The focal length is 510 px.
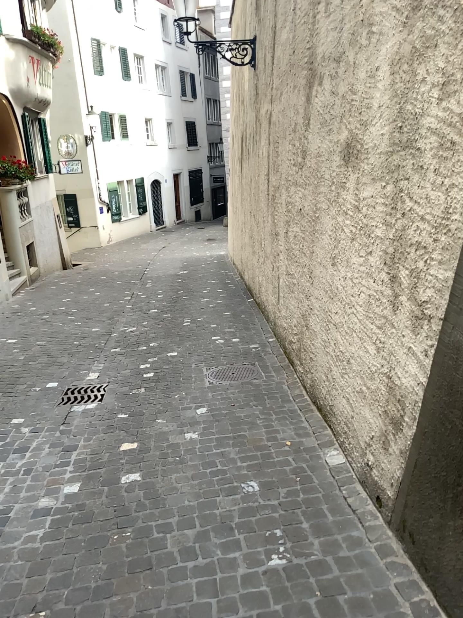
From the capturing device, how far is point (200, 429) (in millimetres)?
3490

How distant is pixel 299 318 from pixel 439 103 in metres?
2.52

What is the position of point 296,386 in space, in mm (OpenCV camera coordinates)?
(544, 690, 4219)

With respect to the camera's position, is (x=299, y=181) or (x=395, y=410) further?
(x=299, y=181)

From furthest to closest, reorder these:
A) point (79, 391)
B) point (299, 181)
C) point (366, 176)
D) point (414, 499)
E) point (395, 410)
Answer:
point (79, 391)
point (299, 181)
point (366, 176)
point (395, 410)
point (414, 499)

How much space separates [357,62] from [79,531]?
2.63 metres

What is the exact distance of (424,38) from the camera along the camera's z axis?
1.79m

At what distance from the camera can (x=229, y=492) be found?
265cm

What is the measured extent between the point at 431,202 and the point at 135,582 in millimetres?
1843

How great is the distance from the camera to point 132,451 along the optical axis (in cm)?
324

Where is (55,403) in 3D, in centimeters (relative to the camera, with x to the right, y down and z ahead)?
(-144, 83, 423)

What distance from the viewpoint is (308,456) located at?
297cm

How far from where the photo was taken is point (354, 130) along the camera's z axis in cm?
258

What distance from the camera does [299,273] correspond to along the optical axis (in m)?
4.01

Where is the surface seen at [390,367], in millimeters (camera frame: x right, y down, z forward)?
(663, 268, 2125)

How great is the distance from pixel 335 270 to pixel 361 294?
48 cm

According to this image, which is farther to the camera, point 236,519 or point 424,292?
point 236,519

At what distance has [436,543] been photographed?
175cm

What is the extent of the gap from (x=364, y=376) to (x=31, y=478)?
1998mm

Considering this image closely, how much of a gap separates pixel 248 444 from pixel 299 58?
283cm

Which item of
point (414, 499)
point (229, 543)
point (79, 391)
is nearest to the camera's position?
point (414, 499)

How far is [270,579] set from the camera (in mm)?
2010

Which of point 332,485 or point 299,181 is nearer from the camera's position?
point 332,485
